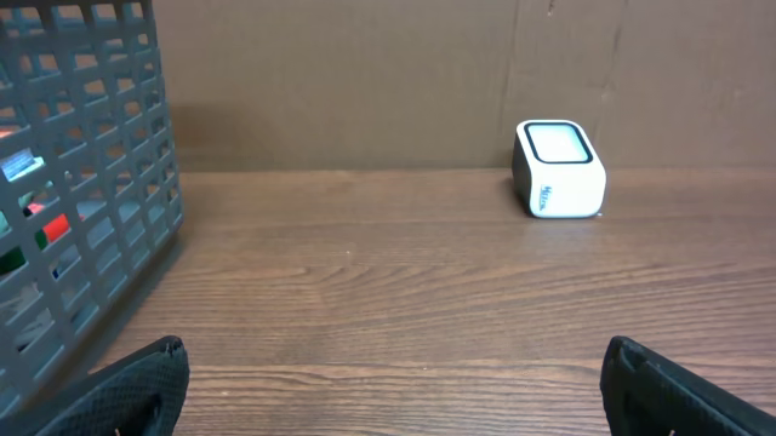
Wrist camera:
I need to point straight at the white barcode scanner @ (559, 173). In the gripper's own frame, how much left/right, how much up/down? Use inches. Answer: Right 7.8 inches, then down 3.2 inches
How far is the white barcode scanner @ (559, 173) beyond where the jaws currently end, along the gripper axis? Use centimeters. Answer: Around 36.7 centimeters
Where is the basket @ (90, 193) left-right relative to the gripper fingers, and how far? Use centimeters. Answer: Left 20.3 centimeters
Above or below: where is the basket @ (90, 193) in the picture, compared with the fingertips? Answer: Above
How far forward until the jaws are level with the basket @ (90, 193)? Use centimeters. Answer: Around 17.4 centimeters
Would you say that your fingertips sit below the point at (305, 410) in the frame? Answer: No
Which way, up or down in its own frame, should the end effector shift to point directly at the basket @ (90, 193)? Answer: Down
